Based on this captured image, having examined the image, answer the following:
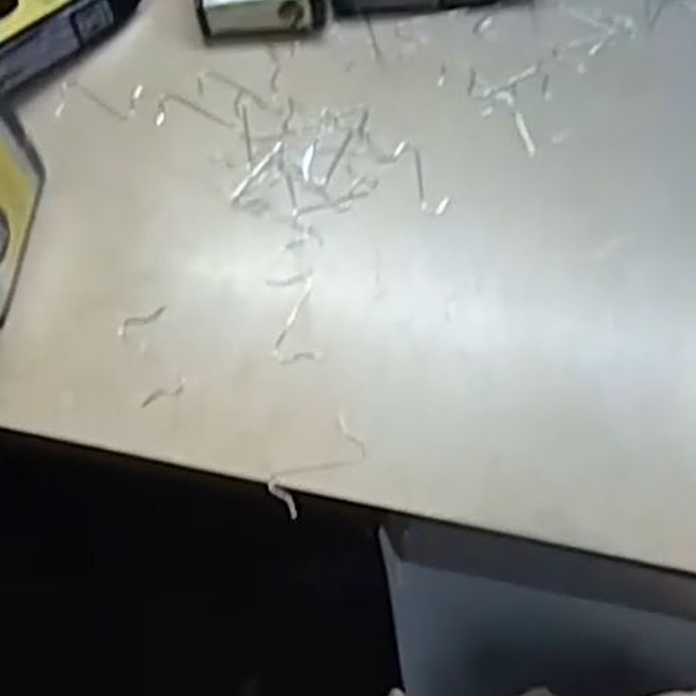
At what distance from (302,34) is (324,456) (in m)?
0.19

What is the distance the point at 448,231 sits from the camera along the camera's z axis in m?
0.39

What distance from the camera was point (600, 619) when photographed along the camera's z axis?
358 mm

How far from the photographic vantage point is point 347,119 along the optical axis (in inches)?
16.06

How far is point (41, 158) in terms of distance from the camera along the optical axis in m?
0.40

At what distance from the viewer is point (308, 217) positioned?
1.286 feet

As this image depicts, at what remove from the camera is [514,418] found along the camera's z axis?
35.8 centimetres

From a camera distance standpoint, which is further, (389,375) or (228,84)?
(228,84)

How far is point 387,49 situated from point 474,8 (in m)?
0.04

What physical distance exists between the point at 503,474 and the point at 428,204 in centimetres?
11.3

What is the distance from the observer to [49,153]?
0.41 m

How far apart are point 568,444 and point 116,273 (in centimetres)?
18.4

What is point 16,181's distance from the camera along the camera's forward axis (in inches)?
14.56

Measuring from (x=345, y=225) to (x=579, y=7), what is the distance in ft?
0.51

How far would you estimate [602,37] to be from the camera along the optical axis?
42.1 cm

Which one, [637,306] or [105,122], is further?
[105,122]

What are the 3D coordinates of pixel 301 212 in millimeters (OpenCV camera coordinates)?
(-19, -55, 393)

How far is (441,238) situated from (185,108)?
12.5 centimetres

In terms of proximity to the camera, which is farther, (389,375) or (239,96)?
(239,96)

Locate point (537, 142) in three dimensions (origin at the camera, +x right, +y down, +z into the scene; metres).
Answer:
(0.080, -0.086, 0.401)

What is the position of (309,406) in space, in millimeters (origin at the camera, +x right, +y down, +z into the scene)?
(-14, 21, 360)
